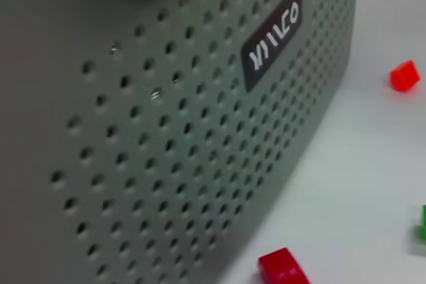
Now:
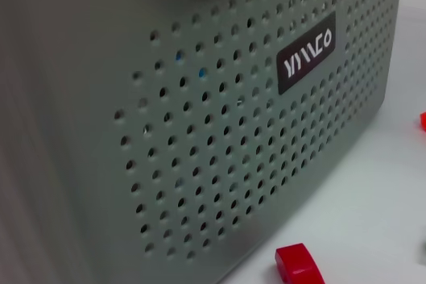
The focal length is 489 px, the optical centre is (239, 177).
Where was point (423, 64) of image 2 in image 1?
[384, 8]
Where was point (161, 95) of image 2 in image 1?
[108, 136]
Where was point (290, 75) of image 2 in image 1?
[257, 67]
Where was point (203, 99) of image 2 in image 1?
[160, 125]
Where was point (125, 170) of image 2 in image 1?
[76, 235]
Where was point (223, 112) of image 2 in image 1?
[186, 132]
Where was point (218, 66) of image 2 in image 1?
[174, 81]
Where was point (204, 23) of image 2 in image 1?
[151, 35]
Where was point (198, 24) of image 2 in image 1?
[144, 37]
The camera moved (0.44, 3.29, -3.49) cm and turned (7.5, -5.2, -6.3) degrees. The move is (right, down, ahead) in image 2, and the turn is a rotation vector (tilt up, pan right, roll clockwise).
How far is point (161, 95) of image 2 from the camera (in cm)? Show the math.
Same point in image 1: (108, 136)
Lens distortion: small
Without the rotation = (108, 136) rotated by (-7.5, 5.2, 6.3) degrees = (157, 189)
Shift in y = 189 - 95 = 94 px
Pixels from centre = 189 - 177 = 12 px
Depth = (focal length * move down - pixels from centre * move ahead) / shift = (489 * 3.29 - 12 * (-3.49)) / 94 = (1608.81 - (-41.88)) / 94 = 1650.69 / 94 = 17.6 cm
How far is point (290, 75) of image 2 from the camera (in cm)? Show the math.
Same point in image 1: (257, 67)
Lens distortion: small
Without the rotation = (257, 67) rotated by (-7.5, 5.2, 6.3) degrees = (309, 137)
Shift in y = 137 - 75 = 62 px
Pixels from centre = 137 - 177 = -40 px
Depth = (focal length * move down - pixels from centre * move ahead) / shift = (489 * 3.29 - (-40) * (-3.49)) / 62 = (1608.81 - 139.6) / 62 = 1469.21 / 62 = 23.7 cm
